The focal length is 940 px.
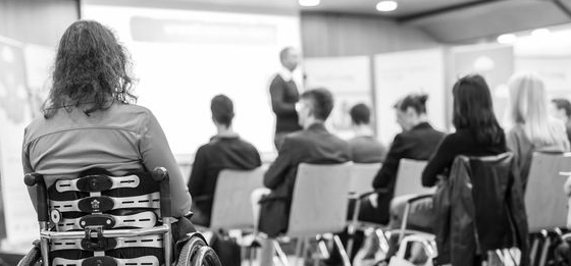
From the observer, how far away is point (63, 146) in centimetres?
285

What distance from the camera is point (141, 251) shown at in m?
2.74

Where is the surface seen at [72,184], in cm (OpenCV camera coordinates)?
(-62, 15, 276)

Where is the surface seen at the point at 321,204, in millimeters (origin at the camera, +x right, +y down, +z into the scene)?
(215, 424, 5589)

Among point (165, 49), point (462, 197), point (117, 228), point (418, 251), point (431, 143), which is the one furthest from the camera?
point (165, 49)

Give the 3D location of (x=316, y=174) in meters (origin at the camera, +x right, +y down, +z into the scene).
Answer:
(0.18, 0.24, 5.50)

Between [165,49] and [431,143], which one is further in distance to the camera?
[165,49]

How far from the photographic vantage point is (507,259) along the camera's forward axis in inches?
266

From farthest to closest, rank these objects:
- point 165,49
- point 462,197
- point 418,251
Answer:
1. point 165,49
2. point 418,251
3. point 462,197

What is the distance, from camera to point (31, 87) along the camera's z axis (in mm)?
7953

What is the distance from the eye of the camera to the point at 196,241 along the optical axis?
2889 mm

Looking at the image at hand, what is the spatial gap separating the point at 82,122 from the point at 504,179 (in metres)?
2.61

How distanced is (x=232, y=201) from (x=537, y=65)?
17.8ft

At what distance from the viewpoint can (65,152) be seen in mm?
2825

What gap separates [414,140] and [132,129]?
137 inches

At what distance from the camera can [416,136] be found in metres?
6.08

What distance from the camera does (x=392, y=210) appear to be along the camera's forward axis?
544 cm

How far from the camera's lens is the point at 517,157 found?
5449mm

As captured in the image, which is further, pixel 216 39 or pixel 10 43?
pixel 216 39

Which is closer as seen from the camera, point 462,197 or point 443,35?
point 462,197

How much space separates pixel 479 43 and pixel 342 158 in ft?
22.9

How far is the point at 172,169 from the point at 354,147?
4457 millimetres

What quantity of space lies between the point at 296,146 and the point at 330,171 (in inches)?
10.5
